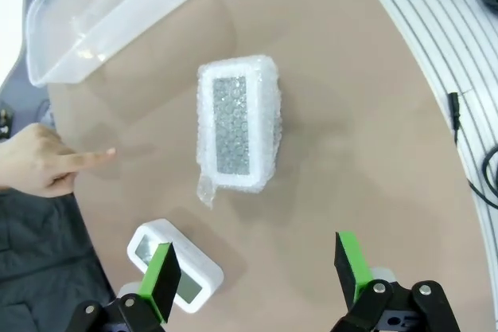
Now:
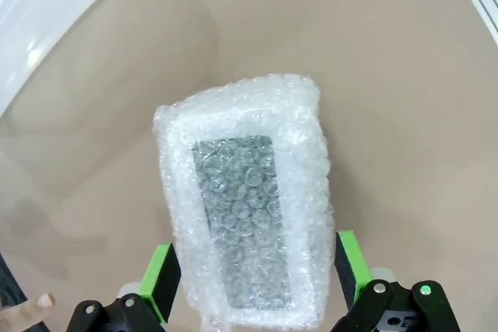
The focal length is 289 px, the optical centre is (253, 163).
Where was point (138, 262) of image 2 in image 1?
[171, 163]
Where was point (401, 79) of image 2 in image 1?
[334, 68]
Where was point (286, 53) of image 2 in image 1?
[271, 51]
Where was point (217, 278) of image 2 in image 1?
[214, 152]
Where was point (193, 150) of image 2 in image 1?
[213, 83]
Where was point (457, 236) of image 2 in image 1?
[371, 170]
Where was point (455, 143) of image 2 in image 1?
[368, 107]
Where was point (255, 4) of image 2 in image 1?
[259, 24]
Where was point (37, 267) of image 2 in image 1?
[96, 172]
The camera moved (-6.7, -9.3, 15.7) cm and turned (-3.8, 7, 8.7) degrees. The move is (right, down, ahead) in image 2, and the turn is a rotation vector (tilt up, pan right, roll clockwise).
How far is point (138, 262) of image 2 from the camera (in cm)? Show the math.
In image 1: (171, 163)
Lens distortion: too large to triangulate
Depth by eye ~ 23.3 cm
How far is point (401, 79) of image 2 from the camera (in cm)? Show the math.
In image 1: (334, 68)
Lens distortion: too large to triangulate
Depth by eye ~ 18.2 cm
